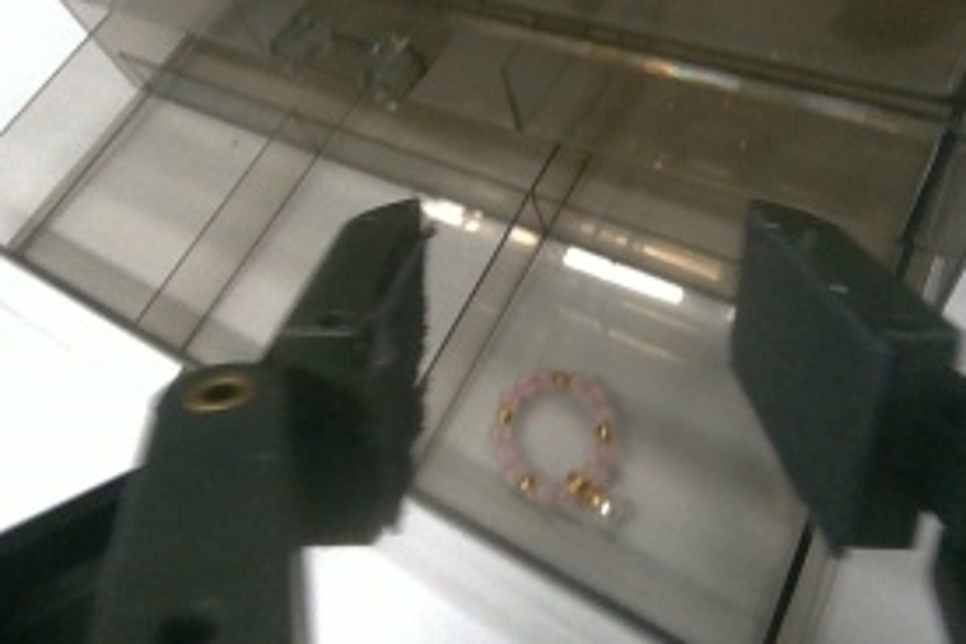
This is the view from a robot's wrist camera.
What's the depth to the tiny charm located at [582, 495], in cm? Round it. 15 cm.
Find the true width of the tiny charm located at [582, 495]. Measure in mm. 24 mm.
